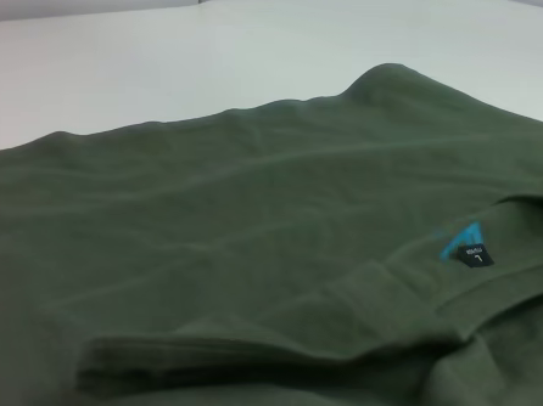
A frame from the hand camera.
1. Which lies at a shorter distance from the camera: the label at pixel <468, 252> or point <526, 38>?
Pretty sure it's the label at pixel <468, 252>.
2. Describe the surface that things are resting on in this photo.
It is a plain, smooth white surface, likely a tabletop.
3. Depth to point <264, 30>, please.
Depth: 0.891 metres.
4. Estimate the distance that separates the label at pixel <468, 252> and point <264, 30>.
~0.568 metres
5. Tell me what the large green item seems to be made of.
It seems to be made of a soft, thin knit fabric, such as cotton.
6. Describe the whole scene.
A dark green garment, probably a shirt, is spread over a white surface and fills most of the view. Its fabric has soft wrinkles and folds, with a raised fold near the bottom. On the right, near what looks like the neckline, there is a small blue tag and a black one with pale markings.
